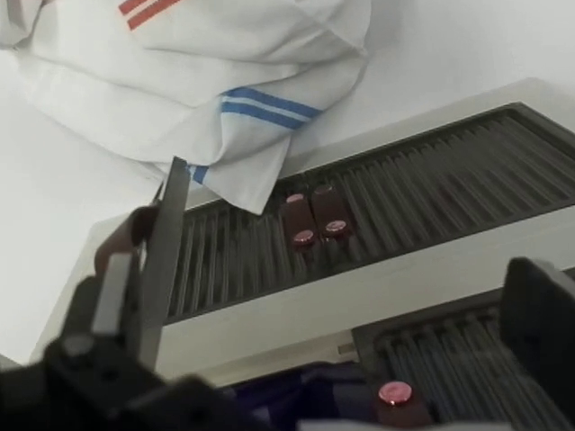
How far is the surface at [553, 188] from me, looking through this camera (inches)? ~18.0 in
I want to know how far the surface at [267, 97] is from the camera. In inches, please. ~23.3 in
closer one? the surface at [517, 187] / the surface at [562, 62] the surface at [517, 187]
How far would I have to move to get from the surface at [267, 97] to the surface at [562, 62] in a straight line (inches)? ~12.1 in
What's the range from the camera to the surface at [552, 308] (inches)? ~5.9 in
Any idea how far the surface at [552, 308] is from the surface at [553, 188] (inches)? ~13.1 in
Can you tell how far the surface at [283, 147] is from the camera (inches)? ~24.7 in
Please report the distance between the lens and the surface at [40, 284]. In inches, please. ~28.7 in
